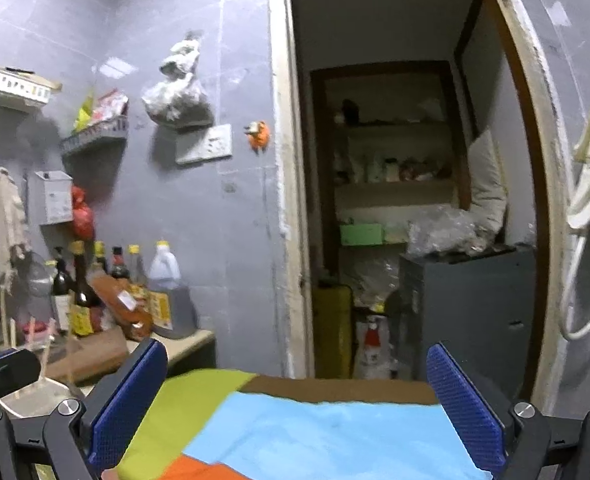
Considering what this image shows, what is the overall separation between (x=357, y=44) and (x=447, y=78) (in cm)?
64.7

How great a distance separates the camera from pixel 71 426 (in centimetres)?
5.3

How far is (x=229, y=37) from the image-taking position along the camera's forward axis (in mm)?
767

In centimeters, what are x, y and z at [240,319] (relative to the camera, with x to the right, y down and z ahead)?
(-14.2, 20.7, 78.9)

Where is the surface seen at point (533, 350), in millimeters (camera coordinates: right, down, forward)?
(698, 314, 673)

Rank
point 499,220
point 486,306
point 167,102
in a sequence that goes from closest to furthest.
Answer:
point 167,102 → point 486,306 → point 499,220

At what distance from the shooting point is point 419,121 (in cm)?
179.1

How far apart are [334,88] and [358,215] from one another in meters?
0.905

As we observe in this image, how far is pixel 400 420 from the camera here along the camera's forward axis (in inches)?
13.29

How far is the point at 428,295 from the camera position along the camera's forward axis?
3.263ft

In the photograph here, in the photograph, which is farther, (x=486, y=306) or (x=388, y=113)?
(x=388, y=113)

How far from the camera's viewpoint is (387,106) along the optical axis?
1.899 m

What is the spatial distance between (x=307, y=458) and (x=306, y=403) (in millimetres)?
119

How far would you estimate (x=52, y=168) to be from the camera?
79.0 cm

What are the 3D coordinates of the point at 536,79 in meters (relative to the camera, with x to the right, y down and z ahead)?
(0.648, -0.438, 0.568)

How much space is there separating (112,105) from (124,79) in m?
0.154

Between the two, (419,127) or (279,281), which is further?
(419,127)

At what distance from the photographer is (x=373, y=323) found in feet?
5.287

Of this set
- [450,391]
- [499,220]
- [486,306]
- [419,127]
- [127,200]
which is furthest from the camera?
[419,127]

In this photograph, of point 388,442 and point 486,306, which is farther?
point 486,306

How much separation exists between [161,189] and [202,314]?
1.221 feet

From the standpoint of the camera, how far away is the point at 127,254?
0.874 m

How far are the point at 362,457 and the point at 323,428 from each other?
0.072 m
